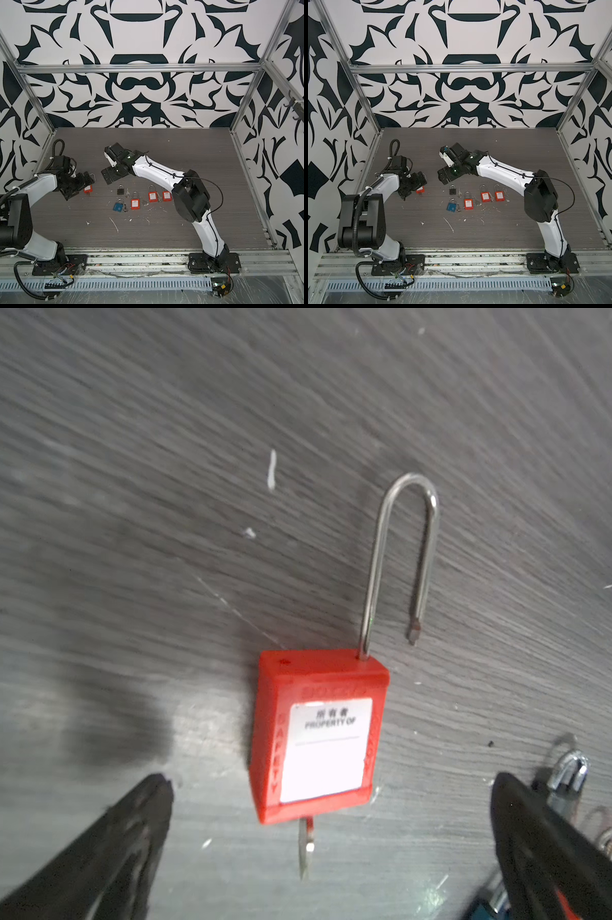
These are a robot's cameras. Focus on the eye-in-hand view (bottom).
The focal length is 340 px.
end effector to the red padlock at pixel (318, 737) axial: 0.013 m
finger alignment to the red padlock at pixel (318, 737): 0.001 m left, then 0.008 m up
